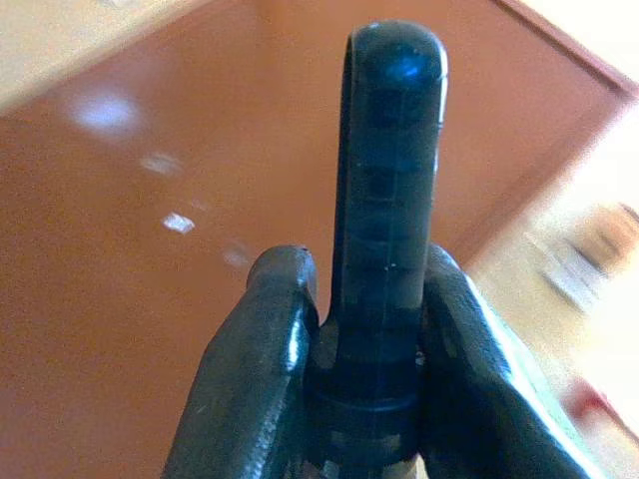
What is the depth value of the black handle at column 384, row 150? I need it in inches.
approximately 2.3 in
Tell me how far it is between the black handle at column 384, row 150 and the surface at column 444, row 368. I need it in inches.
approximately 1.3 in
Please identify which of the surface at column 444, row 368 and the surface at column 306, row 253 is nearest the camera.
the surface at column 444, row 368
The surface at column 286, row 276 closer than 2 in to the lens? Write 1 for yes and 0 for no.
0
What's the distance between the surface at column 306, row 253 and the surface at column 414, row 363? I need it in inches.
approximately 1.5 in
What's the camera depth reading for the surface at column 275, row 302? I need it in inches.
approximately 2.6 in
